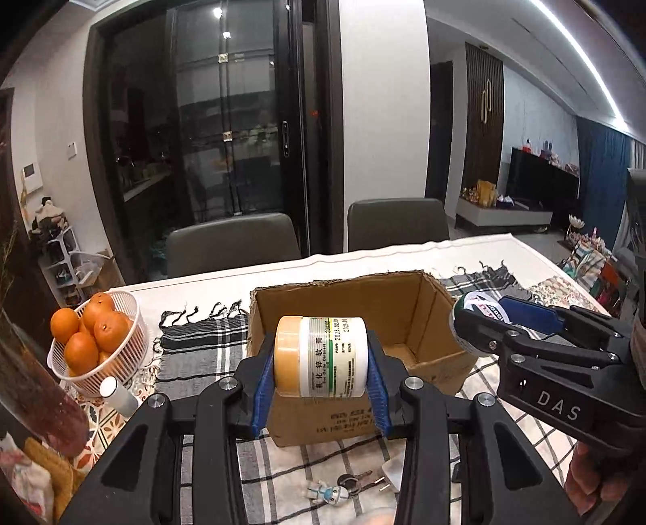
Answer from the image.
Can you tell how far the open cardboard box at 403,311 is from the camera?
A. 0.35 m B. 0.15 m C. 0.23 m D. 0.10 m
A
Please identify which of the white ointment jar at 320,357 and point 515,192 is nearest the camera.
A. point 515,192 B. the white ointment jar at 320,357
B
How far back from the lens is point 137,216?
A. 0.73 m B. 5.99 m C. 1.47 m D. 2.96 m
C
